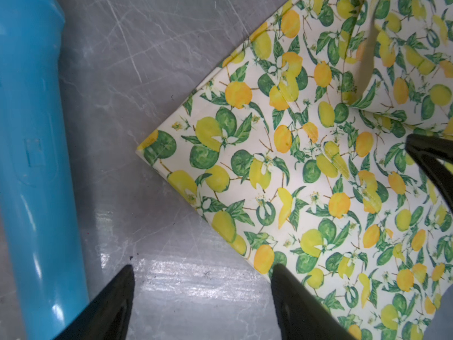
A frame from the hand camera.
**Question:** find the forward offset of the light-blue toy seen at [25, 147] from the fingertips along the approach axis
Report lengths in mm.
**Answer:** In the gripper's forward direction, the gap from the tips to the light-blue toy seen at [25, 147] measures 28 millimetres.

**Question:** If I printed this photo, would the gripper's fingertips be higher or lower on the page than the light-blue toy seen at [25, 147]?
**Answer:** The gripper's fingertips are lower in the photo.

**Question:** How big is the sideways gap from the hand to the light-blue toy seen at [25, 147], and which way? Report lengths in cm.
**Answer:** The TCP must translate sideways to align with the light-blue toy seen at [25, 147], by 9.1 centimetres left.

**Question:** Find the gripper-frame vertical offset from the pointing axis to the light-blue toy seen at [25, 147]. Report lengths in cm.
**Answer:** The up/down offset of the light-blue toy seen at [25, 147] from the tool axis, in gripper coordinates, is 5.3 centimetres up.

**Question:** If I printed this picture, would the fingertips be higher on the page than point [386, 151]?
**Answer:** No.

